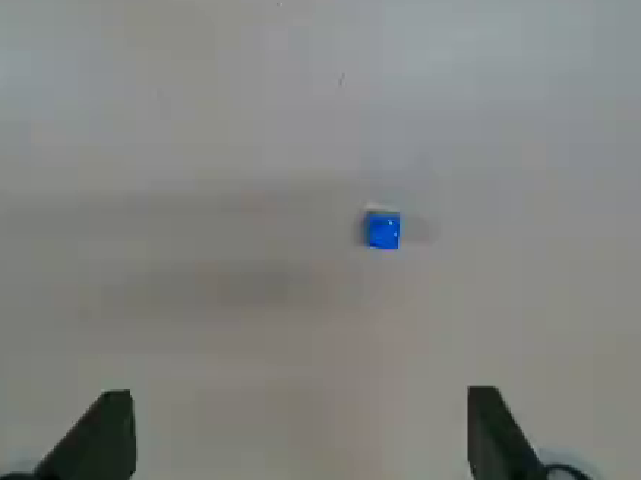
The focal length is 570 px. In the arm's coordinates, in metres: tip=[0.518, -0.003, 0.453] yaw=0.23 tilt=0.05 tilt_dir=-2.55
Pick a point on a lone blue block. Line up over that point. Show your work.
Lone blue block: pixel (381, 230)
Spot straight below the gripper: (351, 186)
Offset right in the image ~ 0.031 m
Offset up in the image ~ -0.040 m
Image right, in the arm's axes = (cos(yaw), sin(yaw)) = (cos(0.23), sin(0.23)) = (0.974, 0.228)
Image up, in the arm's axes = (-sin(yaw), cos(yaw)) = (-0.228, 0.974)
Move = offset right * image right + offset up * image up = 0.031 * (0.974, 0.228) + (-0.040) * (-0.228, 0.974) = (0.039, -0.032) m
Target = tip + move = (0.518, -0.003) + (0.039, -0.032) = (0.557, -0.035) m
Length of the move = sqrt(0.039**2 + (-0.032)**2) = 0.050 m
Lined up already (within 0.02 m)? 0.050 >= 0.02, so no
